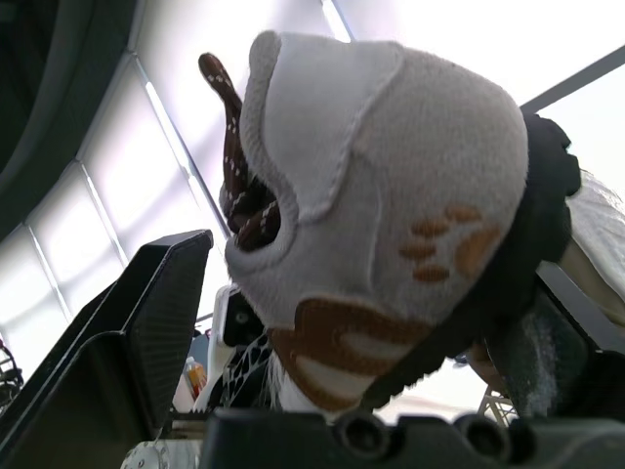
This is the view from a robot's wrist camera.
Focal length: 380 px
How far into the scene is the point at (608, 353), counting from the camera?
6.2 cm

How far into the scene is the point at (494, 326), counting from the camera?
8.4 cm

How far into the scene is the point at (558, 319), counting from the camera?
7.1 cm

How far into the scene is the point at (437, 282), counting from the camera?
7.3 cm

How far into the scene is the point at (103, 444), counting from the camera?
6.1 cm

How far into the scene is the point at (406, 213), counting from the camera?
6.7 cm

